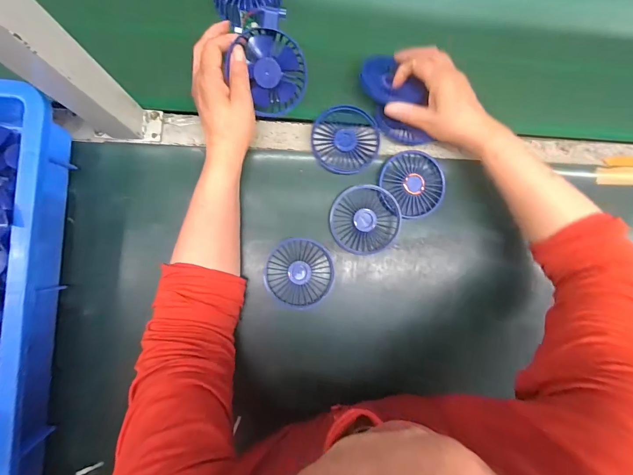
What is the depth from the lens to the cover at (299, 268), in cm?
40.9
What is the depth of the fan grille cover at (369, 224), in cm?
41.0
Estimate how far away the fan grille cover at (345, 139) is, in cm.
41.5
